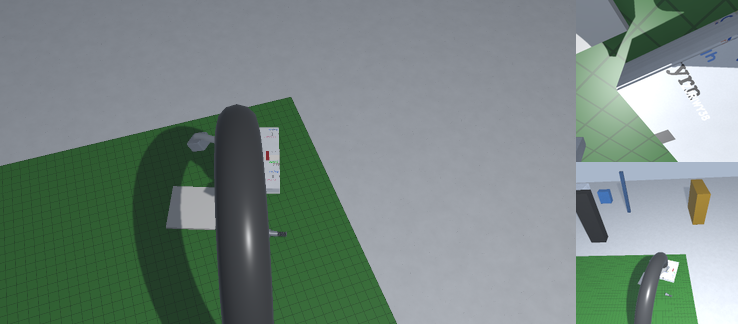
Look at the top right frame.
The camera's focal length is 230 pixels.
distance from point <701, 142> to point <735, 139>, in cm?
1.9 centimeters
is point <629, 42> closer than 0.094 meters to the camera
No
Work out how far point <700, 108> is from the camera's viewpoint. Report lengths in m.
0.111 meters
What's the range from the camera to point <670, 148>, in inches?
5.1 inches
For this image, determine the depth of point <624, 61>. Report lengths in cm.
12.5 centimeters
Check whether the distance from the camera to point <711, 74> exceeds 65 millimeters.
Yes
